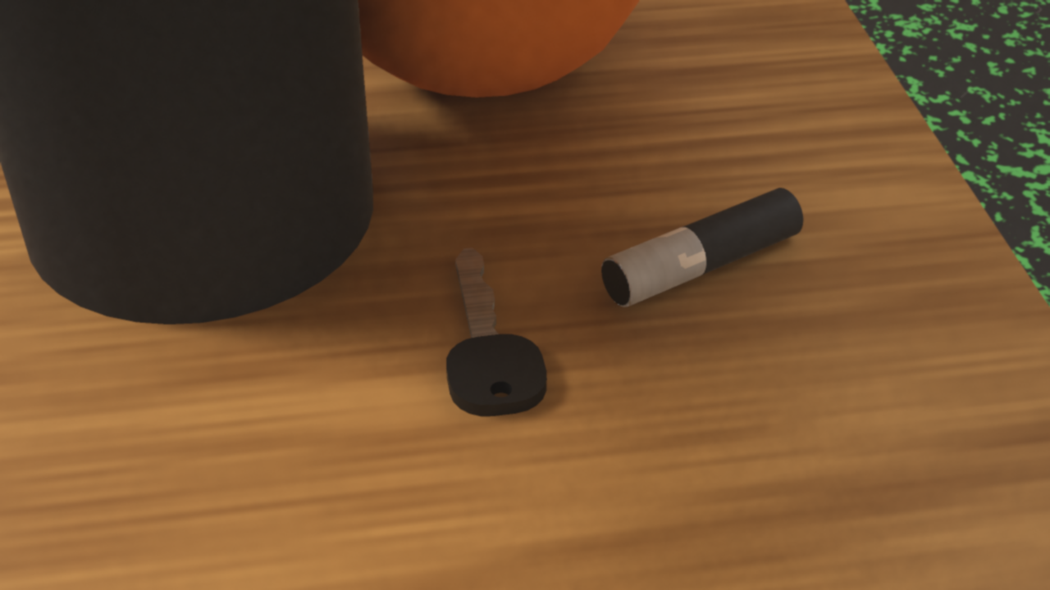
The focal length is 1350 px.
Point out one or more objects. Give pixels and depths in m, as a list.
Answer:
- key (490, 354): 0.252 m

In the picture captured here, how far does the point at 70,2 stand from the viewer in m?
0.216

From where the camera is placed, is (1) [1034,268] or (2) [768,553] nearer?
(2) [768,553]

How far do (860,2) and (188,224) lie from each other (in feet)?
1.726

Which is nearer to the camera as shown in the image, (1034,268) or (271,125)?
(271,125)

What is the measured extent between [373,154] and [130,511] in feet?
0.354

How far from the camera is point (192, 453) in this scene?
237 millimetres

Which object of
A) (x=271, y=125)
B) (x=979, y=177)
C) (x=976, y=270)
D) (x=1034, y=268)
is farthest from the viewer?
(x=979, y=177)

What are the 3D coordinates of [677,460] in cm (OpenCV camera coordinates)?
(2.7, 2.9, 23.7)

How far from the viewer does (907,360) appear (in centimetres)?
25.7

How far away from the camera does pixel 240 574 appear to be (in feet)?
0.716

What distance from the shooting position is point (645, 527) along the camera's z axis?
0.226 m

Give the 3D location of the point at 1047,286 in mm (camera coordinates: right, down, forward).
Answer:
(206, -3, 532)

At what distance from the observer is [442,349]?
25.8 centimetres

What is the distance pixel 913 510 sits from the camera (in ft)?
0.754

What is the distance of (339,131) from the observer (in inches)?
10.16

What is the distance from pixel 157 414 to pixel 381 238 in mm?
62

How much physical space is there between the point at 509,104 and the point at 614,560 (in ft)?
0.441
